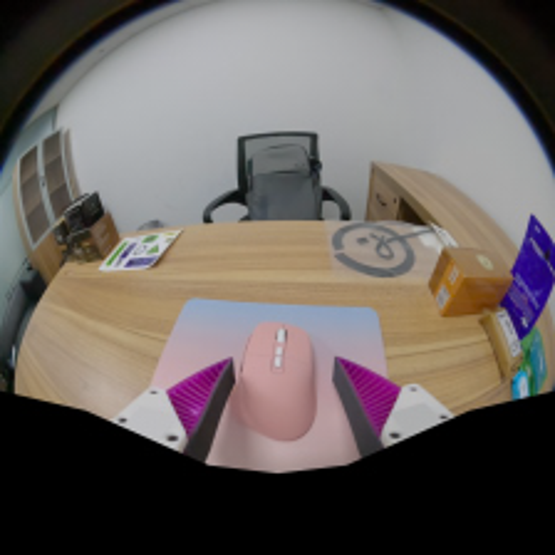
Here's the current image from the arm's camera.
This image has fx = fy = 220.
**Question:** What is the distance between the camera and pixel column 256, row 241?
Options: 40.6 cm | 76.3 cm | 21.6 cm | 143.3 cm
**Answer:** 40.6 cm

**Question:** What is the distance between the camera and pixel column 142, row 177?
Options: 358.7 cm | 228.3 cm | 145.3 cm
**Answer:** 145.3 cm

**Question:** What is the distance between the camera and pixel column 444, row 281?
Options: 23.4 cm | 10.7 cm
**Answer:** 23.4 cm

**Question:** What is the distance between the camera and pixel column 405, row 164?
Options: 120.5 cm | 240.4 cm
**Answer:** 120.5 cm

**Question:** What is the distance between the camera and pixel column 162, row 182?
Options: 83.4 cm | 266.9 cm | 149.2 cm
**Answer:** 149.2 cm

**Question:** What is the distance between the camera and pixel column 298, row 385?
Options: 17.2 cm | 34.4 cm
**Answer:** 17.2 cm

